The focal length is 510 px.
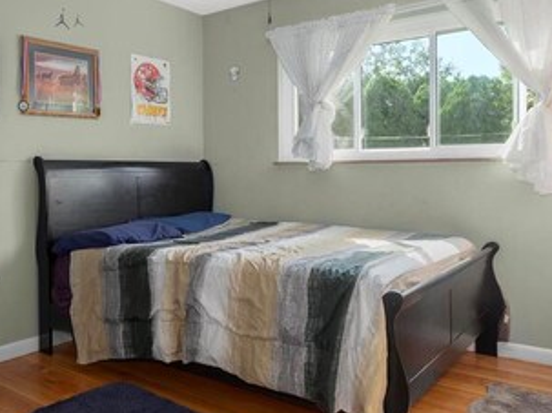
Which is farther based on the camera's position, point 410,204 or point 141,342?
point 410,204

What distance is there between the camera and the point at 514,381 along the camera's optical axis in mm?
3009

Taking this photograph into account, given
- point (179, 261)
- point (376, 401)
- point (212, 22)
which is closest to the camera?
point (376, 401)

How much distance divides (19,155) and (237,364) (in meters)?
1.90

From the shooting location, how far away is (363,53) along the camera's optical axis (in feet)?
12.1

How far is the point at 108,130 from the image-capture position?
12.1 ft

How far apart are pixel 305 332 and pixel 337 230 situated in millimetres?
1399

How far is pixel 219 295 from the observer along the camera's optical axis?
2.53 meters

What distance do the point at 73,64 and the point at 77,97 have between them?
225mm

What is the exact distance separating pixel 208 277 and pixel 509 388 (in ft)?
5.55

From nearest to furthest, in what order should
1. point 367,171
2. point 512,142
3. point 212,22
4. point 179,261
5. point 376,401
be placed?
point 376,401 → point 179,261 → point 512,142 → point 367,171 → point 212,22

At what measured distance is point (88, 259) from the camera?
9.69ft

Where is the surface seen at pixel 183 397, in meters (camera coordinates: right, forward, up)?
(-0.49, 2.66, -0.98)

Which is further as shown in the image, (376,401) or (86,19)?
(86,19)

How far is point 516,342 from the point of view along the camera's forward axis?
3358mm

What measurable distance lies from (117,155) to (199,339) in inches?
69.6

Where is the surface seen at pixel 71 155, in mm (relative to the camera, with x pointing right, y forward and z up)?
(-1427, 3422, 358)

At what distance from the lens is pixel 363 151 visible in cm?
389

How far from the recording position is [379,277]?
7.06 ft

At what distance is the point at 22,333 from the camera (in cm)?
317

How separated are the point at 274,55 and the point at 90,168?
175cm

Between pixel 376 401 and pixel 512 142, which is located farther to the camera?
pixel 512 142

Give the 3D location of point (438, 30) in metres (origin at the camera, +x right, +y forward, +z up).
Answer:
(1.07, 3.56, 1.20)
